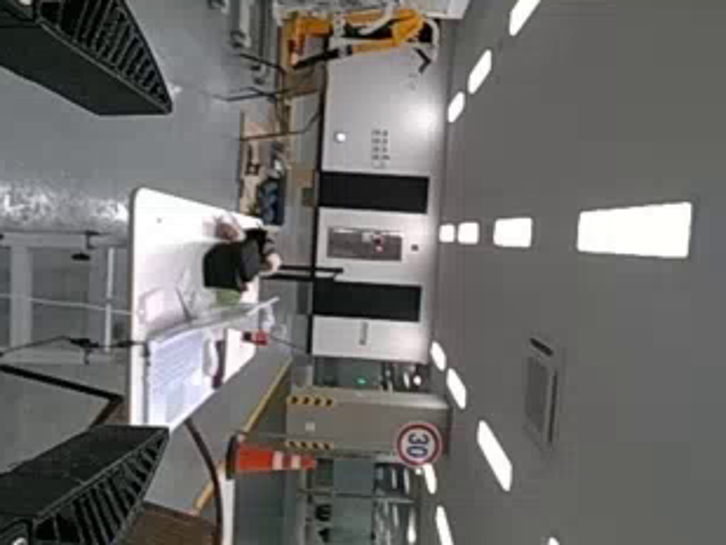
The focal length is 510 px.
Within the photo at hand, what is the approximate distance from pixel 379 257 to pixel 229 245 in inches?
317.52

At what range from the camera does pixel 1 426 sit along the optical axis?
1.731 metres

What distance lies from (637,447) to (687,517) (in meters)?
0.461

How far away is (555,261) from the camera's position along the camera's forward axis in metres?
4.061

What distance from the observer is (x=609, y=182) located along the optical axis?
324.3cm

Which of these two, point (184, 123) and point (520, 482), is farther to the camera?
point (520, 482)

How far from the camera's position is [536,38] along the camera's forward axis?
4810mm

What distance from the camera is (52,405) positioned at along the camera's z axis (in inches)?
78.60

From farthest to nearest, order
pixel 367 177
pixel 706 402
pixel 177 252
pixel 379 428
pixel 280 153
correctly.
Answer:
1. pixel 367 177
2. pixel 379 428
3. pixel 280 153
4. pixel 706 402
5. pixel 177 252

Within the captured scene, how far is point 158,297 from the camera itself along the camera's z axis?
3.880 feet

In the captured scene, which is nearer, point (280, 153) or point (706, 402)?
point (706, 402)

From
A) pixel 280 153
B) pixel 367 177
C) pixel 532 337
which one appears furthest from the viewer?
pixel 367 177

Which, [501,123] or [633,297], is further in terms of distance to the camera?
[501,123]

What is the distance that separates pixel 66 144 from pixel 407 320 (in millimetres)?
7984

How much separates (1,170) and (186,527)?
136.5 centimetres

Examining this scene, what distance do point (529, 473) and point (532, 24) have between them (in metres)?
4.238

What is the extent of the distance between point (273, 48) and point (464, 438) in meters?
5.315

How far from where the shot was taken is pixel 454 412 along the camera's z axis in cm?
740.6

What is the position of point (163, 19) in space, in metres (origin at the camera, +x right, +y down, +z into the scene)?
(-1.181, -1.498, 2.984)

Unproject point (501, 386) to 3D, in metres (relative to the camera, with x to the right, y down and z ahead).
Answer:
(1.438, 1.184, 5.271)

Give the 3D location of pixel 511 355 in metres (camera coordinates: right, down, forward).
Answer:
(1.467, 0.828, 5.039)

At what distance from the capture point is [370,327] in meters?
9.641

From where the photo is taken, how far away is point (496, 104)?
6.139 metres
